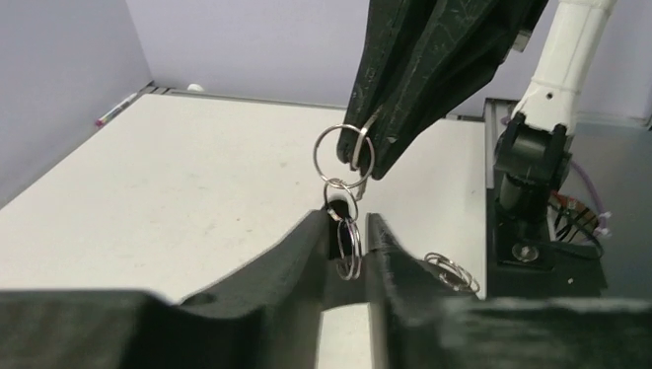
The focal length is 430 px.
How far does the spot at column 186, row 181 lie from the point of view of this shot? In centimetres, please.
approximately 69.4 centimetres
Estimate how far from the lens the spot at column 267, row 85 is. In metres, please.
approximately 0.928 metres
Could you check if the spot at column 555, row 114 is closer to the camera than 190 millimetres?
no
